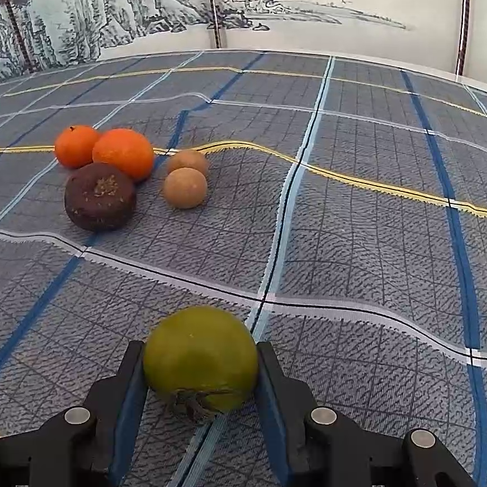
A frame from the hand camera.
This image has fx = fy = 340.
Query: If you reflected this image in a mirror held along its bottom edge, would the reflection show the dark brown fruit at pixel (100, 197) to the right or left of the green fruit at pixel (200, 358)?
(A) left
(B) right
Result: (A) left
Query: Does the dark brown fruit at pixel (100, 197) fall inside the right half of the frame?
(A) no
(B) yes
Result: (A) no
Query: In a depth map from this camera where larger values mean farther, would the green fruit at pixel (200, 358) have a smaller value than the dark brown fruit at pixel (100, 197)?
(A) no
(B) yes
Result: (B) yes
